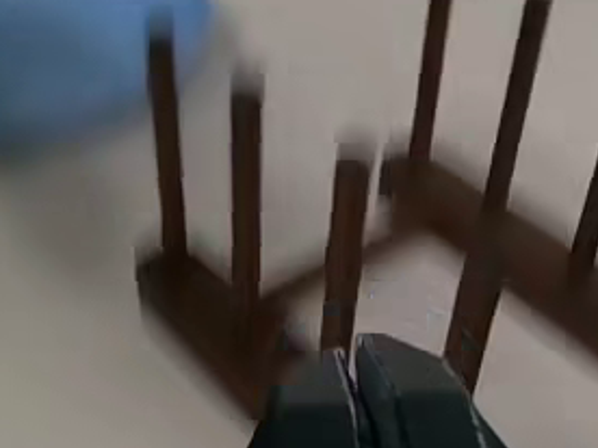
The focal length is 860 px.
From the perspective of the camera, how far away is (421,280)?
0.309m

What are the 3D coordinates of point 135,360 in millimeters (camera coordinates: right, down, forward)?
(-52, 44, 271)

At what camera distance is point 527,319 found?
287mm

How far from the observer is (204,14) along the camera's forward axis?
44.7cm

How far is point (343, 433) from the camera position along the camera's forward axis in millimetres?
72

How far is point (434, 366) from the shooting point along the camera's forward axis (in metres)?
0.084

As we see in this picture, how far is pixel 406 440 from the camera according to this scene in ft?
0.235

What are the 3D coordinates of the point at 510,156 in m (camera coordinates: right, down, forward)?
(0.074, -0.023, 0.306)

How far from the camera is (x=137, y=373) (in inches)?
10.47

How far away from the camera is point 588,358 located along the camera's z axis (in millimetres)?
263

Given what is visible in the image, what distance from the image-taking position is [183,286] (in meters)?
0.272

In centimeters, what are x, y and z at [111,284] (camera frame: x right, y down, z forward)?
(-6.6, 2.2, 30.1)
